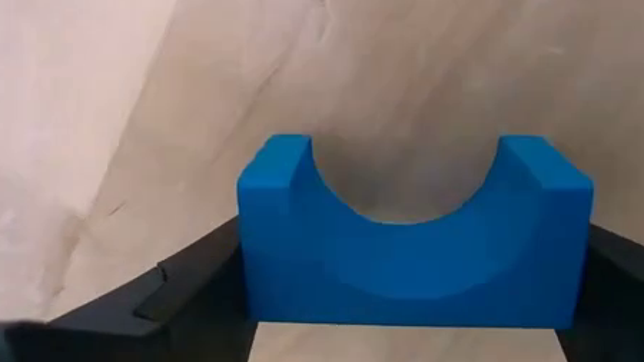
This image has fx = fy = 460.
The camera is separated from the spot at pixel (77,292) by 14.0 centimetres.
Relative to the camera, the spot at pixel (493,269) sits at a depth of 8.3 centimetres.
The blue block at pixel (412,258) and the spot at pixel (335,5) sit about 5.8 centimetres from each other.
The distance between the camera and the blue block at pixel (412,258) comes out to 9.7 centimetres.
